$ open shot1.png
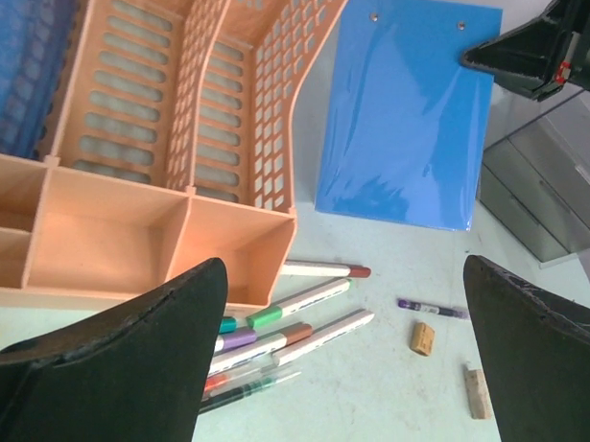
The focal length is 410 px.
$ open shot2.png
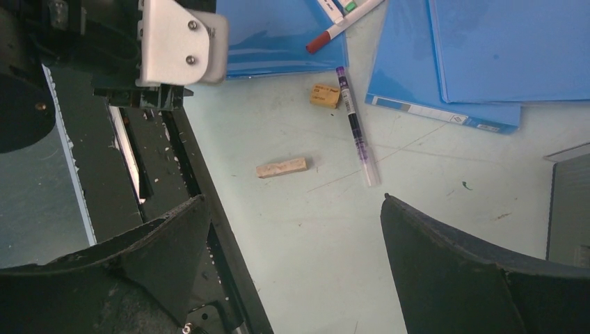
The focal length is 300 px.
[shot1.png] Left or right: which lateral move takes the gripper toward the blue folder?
Right
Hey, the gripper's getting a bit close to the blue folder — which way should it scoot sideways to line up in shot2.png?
Right
